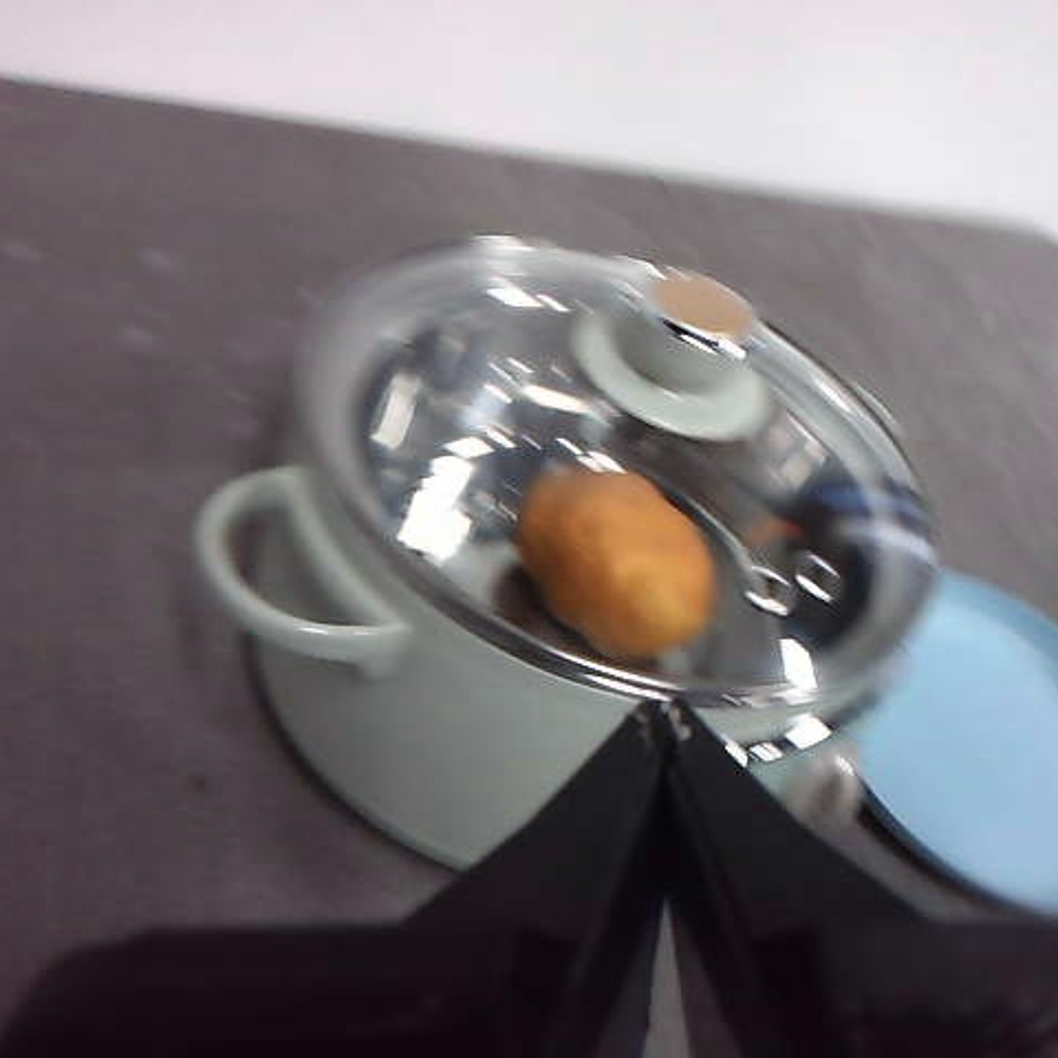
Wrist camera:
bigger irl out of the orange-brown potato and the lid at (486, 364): the lid
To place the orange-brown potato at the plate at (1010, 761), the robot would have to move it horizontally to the right in the image.
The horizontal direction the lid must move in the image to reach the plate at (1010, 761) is right.
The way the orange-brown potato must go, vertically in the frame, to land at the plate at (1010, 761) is down.
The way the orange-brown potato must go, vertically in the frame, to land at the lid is up.
